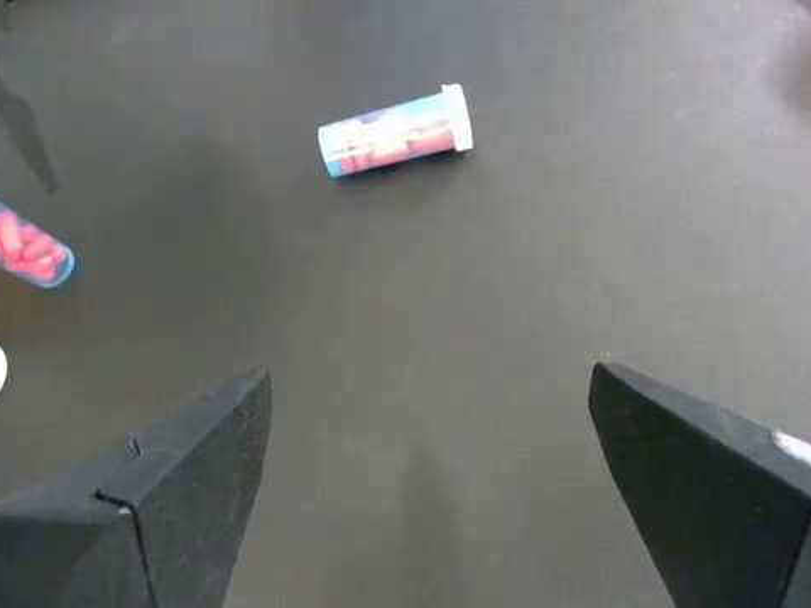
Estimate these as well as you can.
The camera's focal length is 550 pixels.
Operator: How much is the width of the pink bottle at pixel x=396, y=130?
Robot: ~2.3 centimeters
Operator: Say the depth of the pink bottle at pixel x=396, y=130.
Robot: ~23.0 centimeters
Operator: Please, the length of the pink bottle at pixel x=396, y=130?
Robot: ~6.3 centimeters
